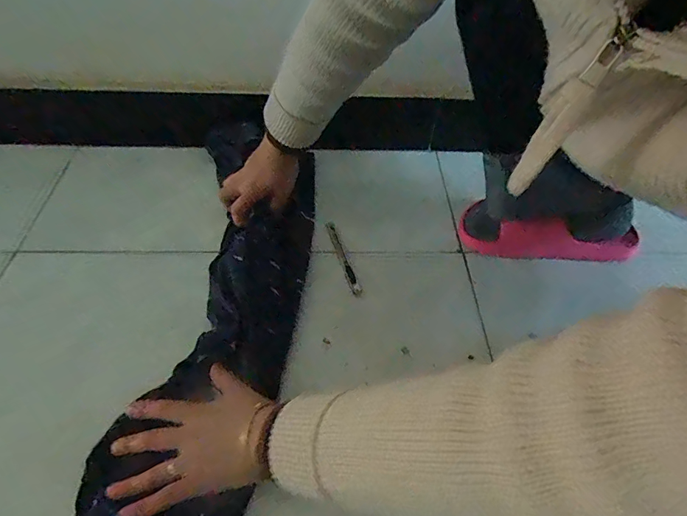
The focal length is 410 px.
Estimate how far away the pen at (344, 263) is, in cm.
55.6
